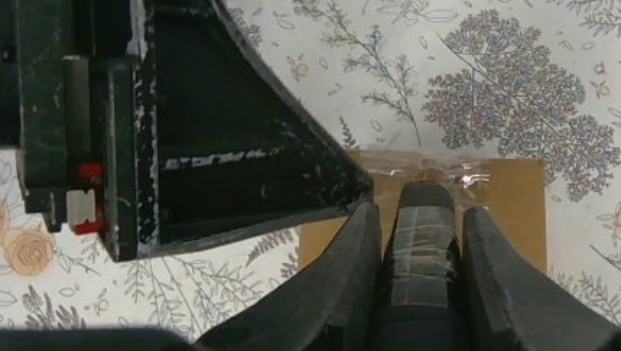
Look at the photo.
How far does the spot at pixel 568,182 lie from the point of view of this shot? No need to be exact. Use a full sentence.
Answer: The distance from the camera to the spot at pixel 568,182 comes out to 34 centimeters.
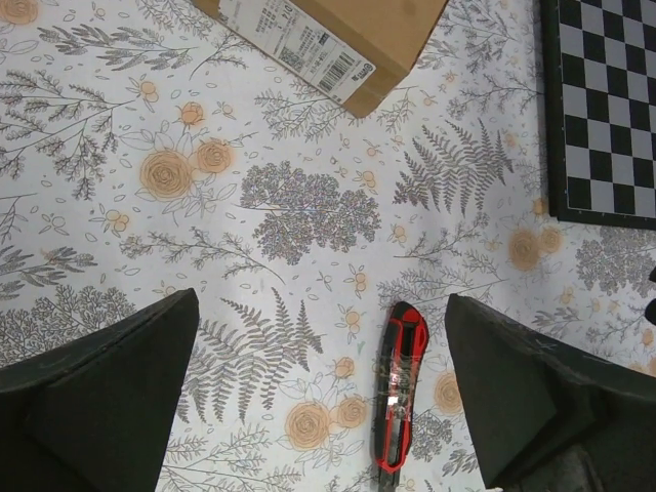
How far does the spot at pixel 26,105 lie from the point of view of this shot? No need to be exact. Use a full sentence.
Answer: The distance from the camera to the spot at pixel 26,105 comes out to 32 centimeters.
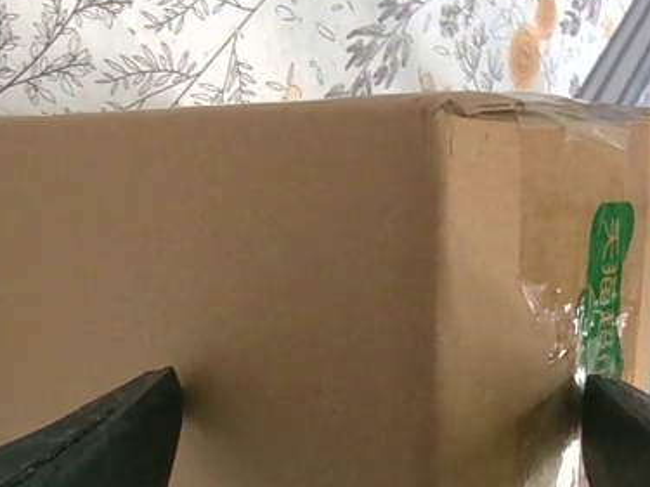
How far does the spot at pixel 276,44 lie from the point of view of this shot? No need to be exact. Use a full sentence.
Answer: The distance from the camera to the spot at pixel 276,44 comes out to 32 centimeters.
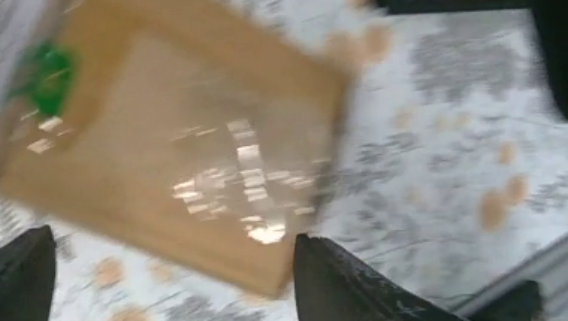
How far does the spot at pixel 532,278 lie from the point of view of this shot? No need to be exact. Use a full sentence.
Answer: The distance from the camera to the spot at pixel 532,278 comes out to 66 centimeters.
